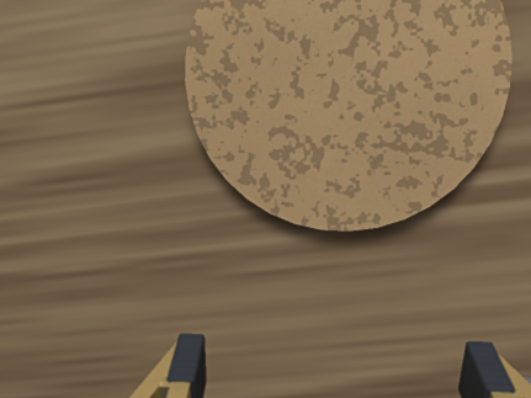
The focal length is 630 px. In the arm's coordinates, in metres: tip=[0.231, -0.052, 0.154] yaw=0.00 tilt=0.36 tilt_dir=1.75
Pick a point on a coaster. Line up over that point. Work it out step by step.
Coaster: at (348, 78)
Where the gripper would land: (330, 299)
Offset right in the picture: about 0.004 m
Offset up in the picture: about 0.065 m
Picture right, in the arm's axes = (cos(yaw), sin(yaw)) = (cos(0.00), sin(0.00)) = (1.000, 0.000)
Picture up, in the arm's axes = (-sin(yaw), cos(yaw)) = (0.000, 1.000)
Move = offset right * picture right + offset up * picture up = 0.004 * (1.000, 0.000) + 0.065 * (0.000, 1.000) = (0.004, 0.065) m
Target = tip + move = (0.231, -0.052) + (0.004, 0.065) = (0.235, 0.013) m
Distance to move = sqrt(0.004^2 + 0.065^2) = 0.065 m
Lined up already (within 0.02 m)? 0.065 >= 0.02, so no
